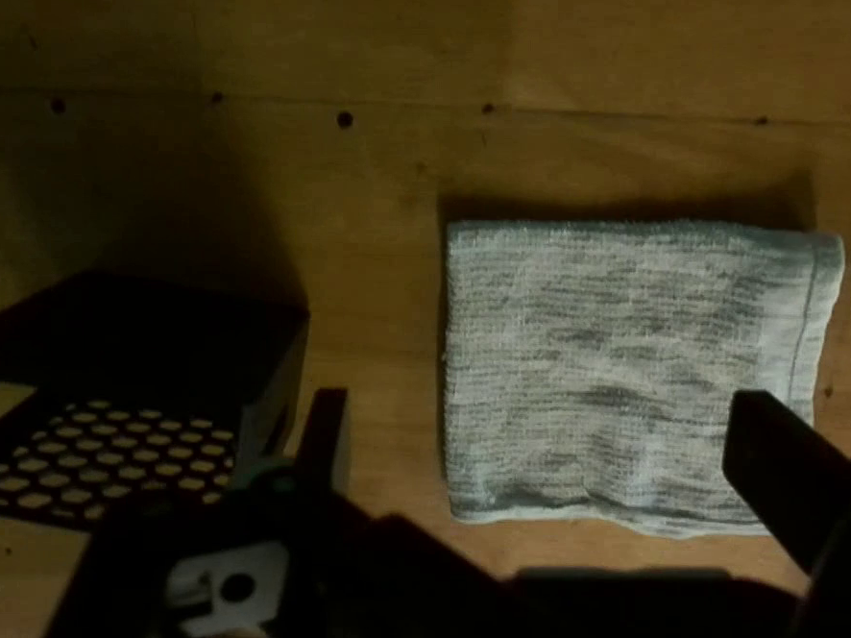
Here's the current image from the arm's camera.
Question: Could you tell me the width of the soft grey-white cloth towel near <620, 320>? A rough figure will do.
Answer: roughly 8 inches

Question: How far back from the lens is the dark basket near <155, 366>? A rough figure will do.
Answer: roughly 12 inches

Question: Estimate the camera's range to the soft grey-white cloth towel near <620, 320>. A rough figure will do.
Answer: roughly 16 inches

